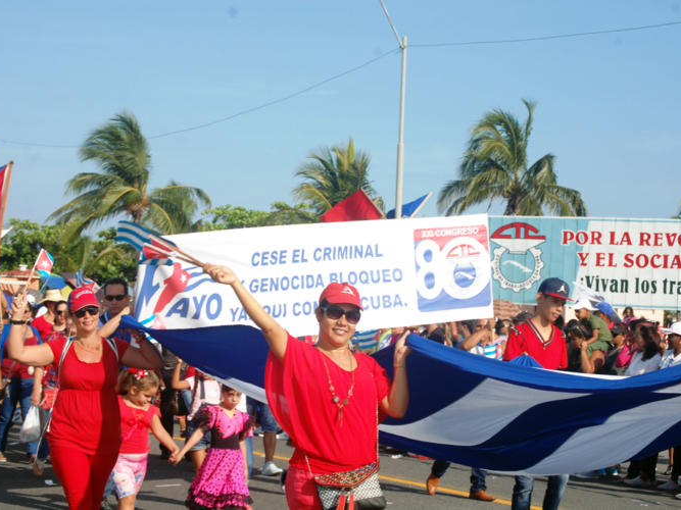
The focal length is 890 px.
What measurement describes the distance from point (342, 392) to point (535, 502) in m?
5.64

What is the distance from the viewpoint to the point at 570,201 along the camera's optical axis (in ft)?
111

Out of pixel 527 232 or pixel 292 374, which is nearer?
pixel 292 374

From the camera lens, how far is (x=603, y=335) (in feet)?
45.4

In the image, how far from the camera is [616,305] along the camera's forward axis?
23.1 metres

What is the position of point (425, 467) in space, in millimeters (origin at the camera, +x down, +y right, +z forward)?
(2693, 1072, 11323)

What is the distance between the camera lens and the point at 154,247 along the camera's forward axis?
17.2ft

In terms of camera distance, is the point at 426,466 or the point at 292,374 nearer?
the point at 292,374

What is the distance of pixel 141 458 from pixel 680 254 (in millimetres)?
18860

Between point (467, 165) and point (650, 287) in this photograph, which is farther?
point (467, 165)

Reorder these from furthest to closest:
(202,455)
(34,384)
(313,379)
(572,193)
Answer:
(572,193)
(34,384)
(202,455)
(313,379)

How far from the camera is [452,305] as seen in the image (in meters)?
7.48

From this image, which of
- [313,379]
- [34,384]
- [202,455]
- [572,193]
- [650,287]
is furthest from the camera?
[572,193]

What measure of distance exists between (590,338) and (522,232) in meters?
10.3

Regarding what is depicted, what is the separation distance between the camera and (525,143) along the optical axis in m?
34.2

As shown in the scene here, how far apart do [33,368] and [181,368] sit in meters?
2.25

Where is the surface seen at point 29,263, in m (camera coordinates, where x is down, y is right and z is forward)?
(0.57, -20.32, 58.35)

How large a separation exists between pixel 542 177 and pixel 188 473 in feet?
83.8

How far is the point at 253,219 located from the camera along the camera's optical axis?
62.8 m

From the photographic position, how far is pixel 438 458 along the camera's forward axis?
551cm

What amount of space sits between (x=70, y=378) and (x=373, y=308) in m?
2.65

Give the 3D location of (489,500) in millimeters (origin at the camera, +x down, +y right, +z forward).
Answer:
(2487, 1510, 9067)

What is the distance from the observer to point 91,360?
5.72 m
